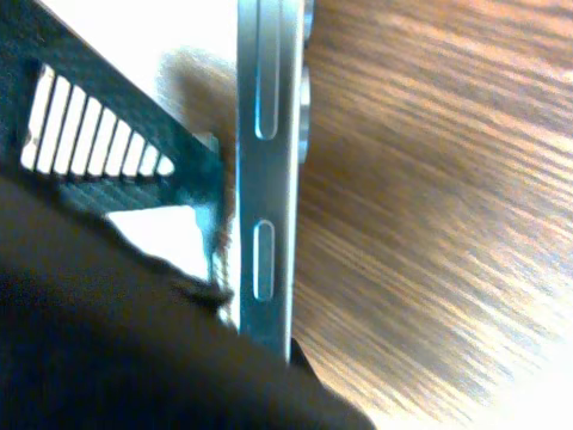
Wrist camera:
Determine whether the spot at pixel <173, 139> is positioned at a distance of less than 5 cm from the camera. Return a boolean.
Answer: False
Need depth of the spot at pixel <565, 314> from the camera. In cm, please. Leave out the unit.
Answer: 8.7
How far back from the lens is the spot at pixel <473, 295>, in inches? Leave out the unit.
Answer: 3.8
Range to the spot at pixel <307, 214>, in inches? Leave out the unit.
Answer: 4.5
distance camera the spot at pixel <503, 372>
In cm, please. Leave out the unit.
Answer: 9.7
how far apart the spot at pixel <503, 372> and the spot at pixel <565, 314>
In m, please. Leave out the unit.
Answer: 0.021
